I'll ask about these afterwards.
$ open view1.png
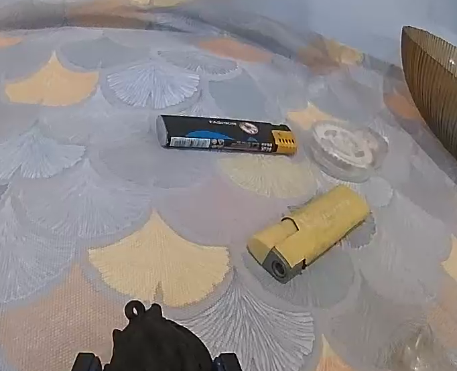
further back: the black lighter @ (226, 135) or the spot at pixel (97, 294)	The black lighter @ (226, 135).
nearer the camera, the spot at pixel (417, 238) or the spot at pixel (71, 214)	The spot at pixel (71, 214).
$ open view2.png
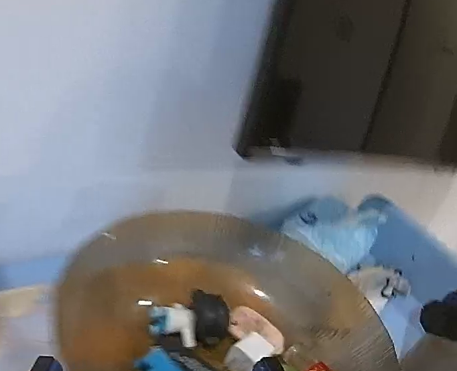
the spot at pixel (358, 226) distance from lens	51.9 cm.
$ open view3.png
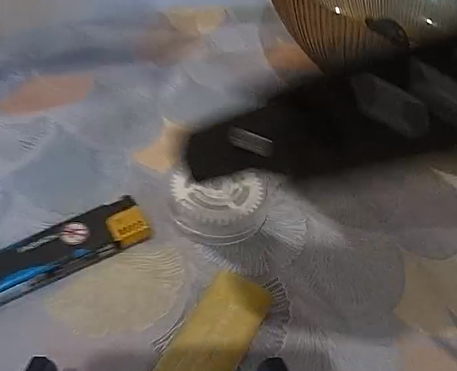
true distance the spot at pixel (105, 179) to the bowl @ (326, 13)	14.3 cm.
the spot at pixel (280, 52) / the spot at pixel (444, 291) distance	21.5 cm.
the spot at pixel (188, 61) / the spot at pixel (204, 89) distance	3.2 cm.
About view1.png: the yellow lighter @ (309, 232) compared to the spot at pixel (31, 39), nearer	The yellow lighter @ (309, 232).
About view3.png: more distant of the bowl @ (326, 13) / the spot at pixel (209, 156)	The bowl @ (326, 13).
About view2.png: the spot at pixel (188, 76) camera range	37.2 cm.
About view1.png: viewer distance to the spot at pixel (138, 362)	9.8 cm.
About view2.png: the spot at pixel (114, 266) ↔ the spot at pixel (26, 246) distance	10.5 cm.
